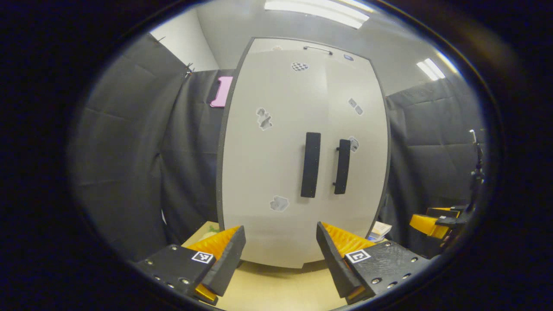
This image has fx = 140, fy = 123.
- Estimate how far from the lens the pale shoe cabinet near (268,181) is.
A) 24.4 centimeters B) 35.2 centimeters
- B
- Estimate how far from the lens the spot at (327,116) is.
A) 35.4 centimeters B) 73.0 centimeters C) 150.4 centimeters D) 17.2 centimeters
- A
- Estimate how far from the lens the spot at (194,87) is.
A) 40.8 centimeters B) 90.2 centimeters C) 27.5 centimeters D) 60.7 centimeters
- B
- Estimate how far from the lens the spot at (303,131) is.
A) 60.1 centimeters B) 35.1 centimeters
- B
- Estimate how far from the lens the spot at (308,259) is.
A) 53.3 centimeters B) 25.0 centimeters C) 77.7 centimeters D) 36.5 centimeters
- D
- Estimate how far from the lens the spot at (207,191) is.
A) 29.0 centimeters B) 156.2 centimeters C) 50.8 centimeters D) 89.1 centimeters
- D
